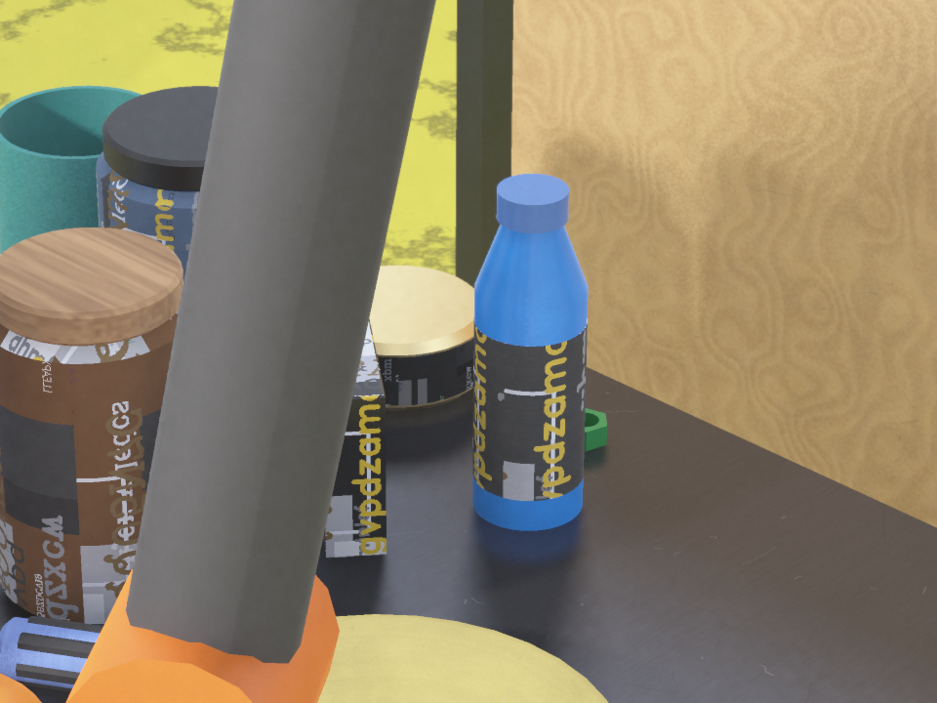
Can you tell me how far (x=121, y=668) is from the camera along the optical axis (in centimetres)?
103.0

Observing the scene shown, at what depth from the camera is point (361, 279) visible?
3.225ft

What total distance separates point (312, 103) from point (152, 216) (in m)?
0.547

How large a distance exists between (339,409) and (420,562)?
1.485 feet

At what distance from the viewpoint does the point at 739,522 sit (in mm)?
1483

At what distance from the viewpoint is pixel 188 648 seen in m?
1.031

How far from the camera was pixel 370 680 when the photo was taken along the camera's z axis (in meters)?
1.358

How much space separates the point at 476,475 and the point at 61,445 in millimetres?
204

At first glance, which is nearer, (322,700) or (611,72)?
(322,700)

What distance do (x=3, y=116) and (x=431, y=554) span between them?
1.015 feet

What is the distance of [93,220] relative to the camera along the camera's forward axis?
1.565 meters

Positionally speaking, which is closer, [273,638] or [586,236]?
[273,638]

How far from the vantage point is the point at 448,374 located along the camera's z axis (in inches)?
61.48

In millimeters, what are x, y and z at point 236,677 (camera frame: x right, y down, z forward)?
(-69, 97, 1029)

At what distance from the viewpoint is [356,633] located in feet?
4.492

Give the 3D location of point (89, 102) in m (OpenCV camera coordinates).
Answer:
(-0.179, -0.118, 1.621)

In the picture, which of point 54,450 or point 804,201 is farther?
point 804,201
